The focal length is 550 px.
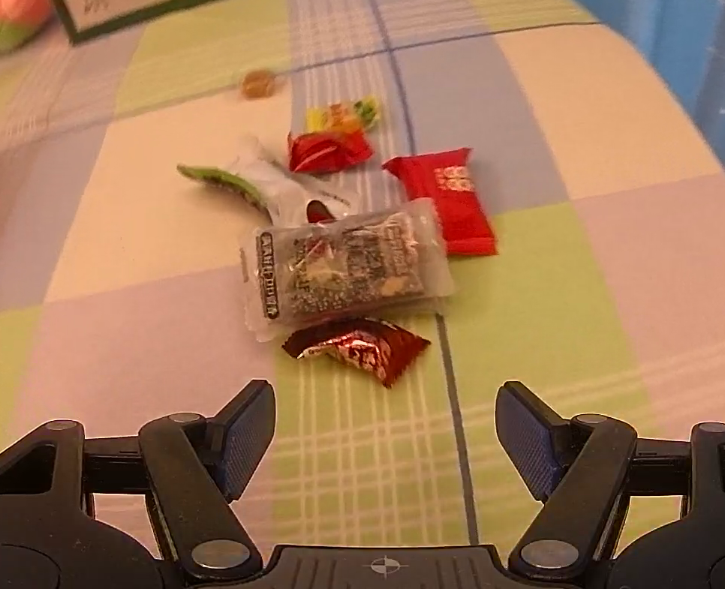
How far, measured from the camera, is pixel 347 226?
0.234m

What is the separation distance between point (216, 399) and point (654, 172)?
252 millimetres

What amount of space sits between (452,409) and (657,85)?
260mm

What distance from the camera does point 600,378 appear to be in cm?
21.4

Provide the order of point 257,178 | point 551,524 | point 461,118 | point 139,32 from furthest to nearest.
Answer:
point 139,32, point 461,118, point 257,178, point 551,524

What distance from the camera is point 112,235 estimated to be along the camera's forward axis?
31.6 cm

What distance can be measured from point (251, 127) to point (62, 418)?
0.216 m

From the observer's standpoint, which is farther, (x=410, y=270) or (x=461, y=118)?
(x=461, y=118)

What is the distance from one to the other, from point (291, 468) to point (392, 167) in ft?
0.507

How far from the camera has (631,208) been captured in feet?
0.860

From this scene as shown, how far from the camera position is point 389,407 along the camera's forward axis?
225 mm

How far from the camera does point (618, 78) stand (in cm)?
32.7

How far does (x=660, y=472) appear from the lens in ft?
0.265

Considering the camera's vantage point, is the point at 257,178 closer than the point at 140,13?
Yes

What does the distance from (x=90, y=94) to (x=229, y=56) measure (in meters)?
0.133

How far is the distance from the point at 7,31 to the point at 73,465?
0.675 metres

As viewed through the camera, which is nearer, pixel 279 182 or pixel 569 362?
pixel 569 362

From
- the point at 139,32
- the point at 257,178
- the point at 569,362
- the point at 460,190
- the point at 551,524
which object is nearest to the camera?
the point at 551,524

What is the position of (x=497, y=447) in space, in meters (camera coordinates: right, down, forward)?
(0.051, 0.059, 0.206)

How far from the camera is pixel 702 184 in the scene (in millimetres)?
263

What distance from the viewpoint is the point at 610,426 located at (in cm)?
8.9

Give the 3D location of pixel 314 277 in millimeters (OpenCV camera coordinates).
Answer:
(-20, -7, 230)

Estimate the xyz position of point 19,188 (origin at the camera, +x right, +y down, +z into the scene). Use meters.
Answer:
(-0.263, -0.076, 0.367)
